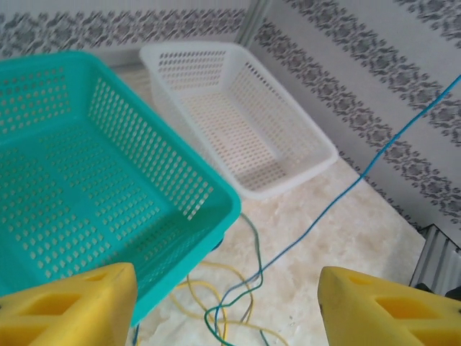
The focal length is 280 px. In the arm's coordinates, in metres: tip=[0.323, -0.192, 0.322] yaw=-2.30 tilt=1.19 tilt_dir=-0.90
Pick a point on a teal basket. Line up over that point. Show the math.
Teal basket: pixel (103, 187)
Spot straight below the gripper: below the picture
Error right in the picture ~ -0.079 m
Error up in the picture ~ 0.225 m
Picture right, in the arm's axes = (cos(yaw), sin(yaw)) = (cos(-2.30), sin(-2.30)) = (-0.666, -0.746)
Picture up, in the arm's axes = (-sin(yaw), cos(yaw)) = (0.746, -0.666)
Move = error right * picture right + error up * picture up = -0.079 * (-0.666, -0.746) + 0.225 * (0.746, -0.666) = (0.220, -0.091) m
Goal = tip + move = (0.323, -0.192) + (0.220, -0.091) = (0.543, -0.283) m
Length of the move = sqrt(0.220**2 + (-0.091)**2) = 0.238 m
Lined up before moving (within 0.02 m)? 0.238 >= 0.02, so no
